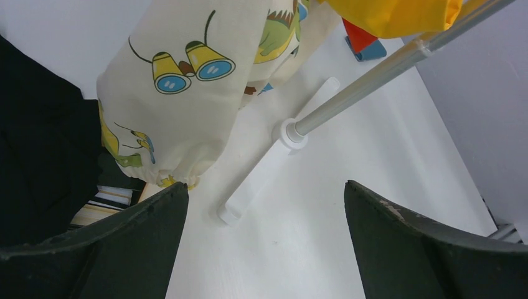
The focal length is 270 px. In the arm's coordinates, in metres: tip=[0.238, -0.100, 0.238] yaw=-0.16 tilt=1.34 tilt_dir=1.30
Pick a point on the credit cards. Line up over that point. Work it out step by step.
Credit cards: pixel (106, 199)
Going straight down, the gripper lands at: (189, 234)
Gap right in the image ≈ -0.094 m
Gap up in the image ≈ 0.025 m
Image right, in the arm's axes = (cos(yaw), sin(yaw)) = (cos(-0.16), sin(-0.16)) = (0.987, -0.159)
Image up, in the arm's axes = (-sin(yaw), cos(yaw)) = (0.159, 0.987)
Move = gap right × image right + gap up × image up = -0.094 × (0.987, -0.159) + 0.025 × (0.159, 0.987) = (-0.089, 0.040) m
Target = tip + move = (0.238, -0.100) + (-0.089, 0.040) = (0.149, -0.060) m
Length of the move = √((-0.089)² + 0.040²) = 0.098 m
Lined up before moving (within 0.02 m)? 0.098 ≥ 0.02, so no
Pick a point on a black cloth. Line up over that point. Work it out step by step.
Black cloth: pixel (37, 143)
Going straight down, the gripper lands at: (189, 234)
Gap right in the image ≈ -0.161 m
Gap up in the image ≈ 0.068 m
Image right, in the arm's axes = (cos(yaw), sin(yaw)) = (cos(-0.16), sin(-0.16)) = (0.987, -0.159)
Image up, in the arm's axes = (-sin(yaw), cos(yaw)) = (0.159, 0.987)
Move = gap right × image right + gap up × image up = -0.161 × (0.987, -0.159) + 0.068 × (0.159, 0.987) = (-0.148, 0.093) m
Target = tip + move = (0.238, -0.100) + (-0.148, 0.093) = (0.090, -0.007) m
Length of the move = √((-0.148)² + 0.093²) = 0.175 m
Lined up before moving (within 0.02 m)? 0.175 ≥ 0.02, so no
